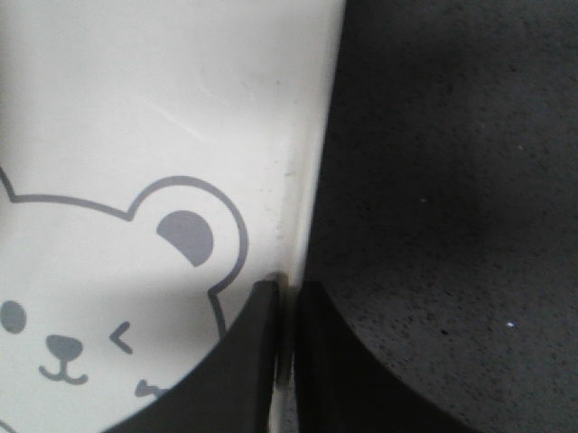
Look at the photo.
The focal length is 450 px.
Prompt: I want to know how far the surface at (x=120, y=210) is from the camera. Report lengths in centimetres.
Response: 13.0

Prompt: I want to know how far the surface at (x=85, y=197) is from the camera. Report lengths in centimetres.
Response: 13.1

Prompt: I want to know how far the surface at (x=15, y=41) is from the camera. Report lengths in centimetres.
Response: 12.6

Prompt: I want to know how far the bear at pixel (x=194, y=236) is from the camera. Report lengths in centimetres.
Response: 13.1

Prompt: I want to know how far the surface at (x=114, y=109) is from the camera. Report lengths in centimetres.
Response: 12.9

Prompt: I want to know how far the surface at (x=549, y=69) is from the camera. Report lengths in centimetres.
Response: 26.0

